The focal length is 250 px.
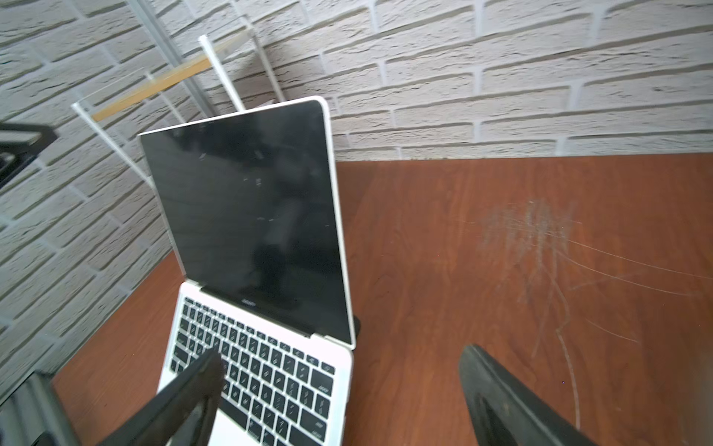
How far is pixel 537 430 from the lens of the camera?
0.213ft

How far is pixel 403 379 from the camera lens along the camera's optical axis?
31.5 centimetres

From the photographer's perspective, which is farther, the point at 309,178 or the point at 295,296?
the point at 295,296

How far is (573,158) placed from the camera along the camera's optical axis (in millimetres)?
451

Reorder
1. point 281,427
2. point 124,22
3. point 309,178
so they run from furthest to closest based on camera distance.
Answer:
point 124,22, point 281,427, point 309,178

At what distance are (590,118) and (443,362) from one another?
460mm

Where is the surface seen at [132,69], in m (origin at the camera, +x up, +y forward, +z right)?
(0.372, 0.669, -0.567)

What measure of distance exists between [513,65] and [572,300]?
1.183 feet

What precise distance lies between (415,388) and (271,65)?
0.708 m

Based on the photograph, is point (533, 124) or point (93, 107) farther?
point (93, 107)

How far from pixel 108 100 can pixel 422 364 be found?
88.7 cm

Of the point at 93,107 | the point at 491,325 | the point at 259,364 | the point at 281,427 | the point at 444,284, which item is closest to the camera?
the point at 281,427

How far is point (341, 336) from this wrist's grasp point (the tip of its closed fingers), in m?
0.175

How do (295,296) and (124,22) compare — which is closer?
(295,296)

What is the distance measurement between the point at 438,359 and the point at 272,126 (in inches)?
12.47

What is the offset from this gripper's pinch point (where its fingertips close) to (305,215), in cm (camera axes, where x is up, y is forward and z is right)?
(5.3, 13.2, -3.6)

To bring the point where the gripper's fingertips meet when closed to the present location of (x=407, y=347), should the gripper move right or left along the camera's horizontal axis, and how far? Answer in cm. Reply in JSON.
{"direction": "right", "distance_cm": 8.5}

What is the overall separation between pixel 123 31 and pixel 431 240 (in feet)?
2.956

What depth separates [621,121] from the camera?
1.360ft

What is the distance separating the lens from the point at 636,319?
27.8 cm

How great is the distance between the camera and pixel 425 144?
0.596m

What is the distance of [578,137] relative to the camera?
1.495ft

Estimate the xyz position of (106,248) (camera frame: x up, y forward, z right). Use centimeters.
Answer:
(-7.3, 64.0, -61.0)

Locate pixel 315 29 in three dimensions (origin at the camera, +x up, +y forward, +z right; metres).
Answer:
(0.378, 0.537, -0.062)

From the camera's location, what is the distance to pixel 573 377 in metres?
0.264

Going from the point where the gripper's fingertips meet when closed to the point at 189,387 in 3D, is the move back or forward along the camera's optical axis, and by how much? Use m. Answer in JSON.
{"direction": "back", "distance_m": 0.022}

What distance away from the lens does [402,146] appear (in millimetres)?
624
